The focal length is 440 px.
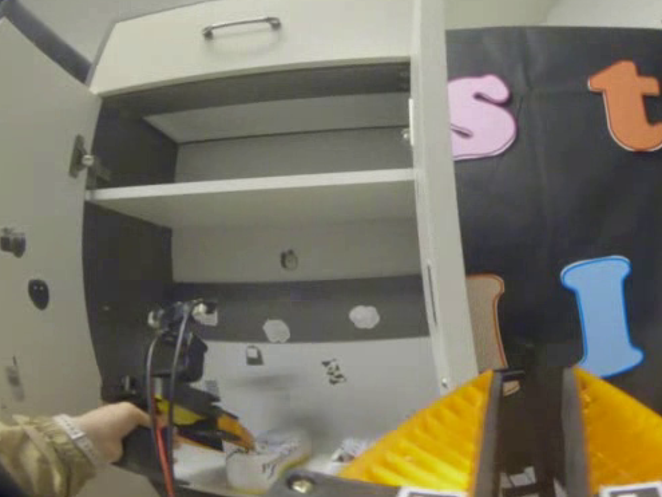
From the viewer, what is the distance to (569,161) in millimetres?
844

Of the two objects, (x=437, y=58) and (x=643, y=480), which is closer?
(x=643, y=480)

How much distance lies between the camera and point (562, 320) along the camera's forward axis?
802mm

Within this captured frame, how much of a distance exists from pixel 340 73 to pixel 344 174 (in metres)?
0.173

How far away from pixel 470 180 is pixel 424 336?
42.9 centimetres

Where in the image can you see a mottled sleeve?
[34,460]

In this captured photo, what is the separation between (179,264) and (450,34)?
3.130ft

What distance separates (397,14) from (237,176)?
1.474ft

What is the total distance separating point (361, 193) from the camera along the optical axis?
513 millimetres

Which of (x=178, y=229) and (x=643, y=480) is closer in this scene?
(x=643, y=480)

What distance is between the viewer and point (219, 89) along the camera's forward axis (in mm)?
577

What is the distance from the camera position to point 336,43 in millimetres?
505

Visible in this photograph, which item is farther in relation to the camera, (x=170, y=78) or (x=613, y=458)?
(x=170, y=78)

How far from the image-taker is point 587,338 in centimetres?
77.3

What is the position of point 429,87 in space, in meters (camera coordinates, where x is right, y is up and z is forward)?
(0.050, 0.099, 0.216)

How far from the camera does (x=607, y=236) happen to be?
0.789 m

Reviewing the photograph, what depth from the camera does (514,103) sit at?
3.002ft

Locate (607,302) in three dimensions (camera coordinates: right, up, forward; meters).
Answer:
(0.570, -0.148, 0.766)
